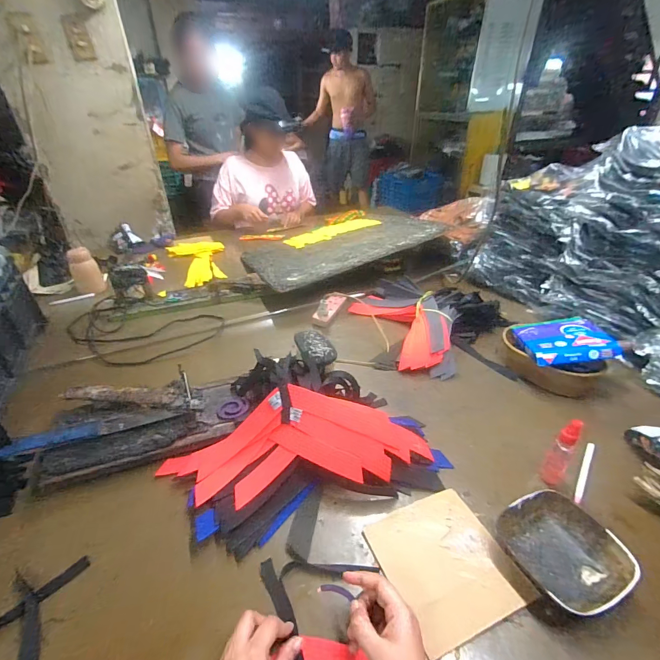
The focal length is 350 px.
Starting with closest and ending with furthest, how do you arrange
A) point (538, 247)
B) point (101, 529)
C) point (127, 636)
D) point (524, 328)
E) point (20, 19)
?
point (127, 636) < point (101, 529) < point (524, 328) < point (538, 247) < point (20, 19)

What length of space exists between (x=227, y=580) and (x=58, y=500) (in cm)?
29.4

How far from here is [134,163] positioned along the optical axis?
1.516m

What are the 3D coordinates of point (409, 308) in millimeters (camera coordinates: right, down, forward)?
(207, -54, 949)

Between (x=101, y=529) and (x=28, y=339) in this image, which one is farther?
(x=28, y=339)

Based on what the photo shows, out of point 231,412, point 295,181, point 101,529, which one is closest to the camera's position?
point 101,529

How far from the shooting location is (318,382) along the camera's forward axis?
59.2 cm

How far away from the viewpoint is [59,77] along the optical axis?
1.287m

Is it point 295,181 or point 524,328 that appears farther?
point 295,181

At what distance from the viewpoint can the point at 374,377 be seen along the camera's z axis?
77.0cm

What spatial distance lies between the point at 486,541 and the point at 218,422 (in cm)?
45.4

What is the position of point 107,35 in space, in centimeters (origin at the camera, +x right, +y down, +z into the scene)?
(-81.6, -107.2, 131.2)

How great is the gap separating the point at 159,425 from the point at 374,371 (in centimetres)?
44.3

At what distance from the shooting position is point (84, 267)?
1.116m

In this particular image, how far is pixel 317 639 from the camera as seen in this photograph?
1.233 feet

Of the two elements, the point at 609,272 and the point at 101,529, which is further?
the point at 609,272

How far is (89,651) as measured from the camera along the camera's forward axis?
37.8 cm

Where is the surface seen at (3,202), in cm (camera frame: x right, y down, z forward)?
(-157.0, -60.6, 166.4)

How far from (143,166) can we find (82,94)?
11.63 inches

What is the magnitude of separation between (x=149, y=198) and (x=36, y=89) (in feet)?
1.597

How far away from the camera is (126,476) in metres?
0.541

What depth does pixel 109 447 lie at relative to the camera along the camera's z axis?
0.562 meters

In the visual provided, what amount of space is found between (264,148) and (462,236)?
3.495 feet
